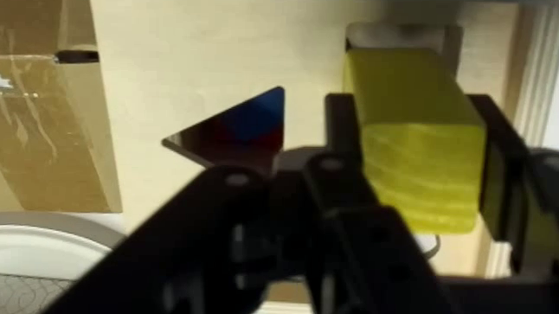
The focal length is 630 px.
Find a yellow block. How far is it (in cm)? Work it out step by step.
Location: (424, 136)
Opposite edges: (361, 140), (485, 140)
Size in pixels = 485 − 361 = 124 px
True size ≈ 2.8 cm
Distance = focal length × true size ÷ size in pixels = 630 × 2.8 ÷ 124 = 14.2 cm
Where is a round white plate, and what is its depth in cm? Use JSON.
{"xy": [20, 244], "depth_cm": 40.7}
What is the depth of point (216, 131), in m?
0.21
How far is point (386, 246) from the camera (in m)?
0.09
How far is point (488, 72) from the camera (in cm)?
18.9
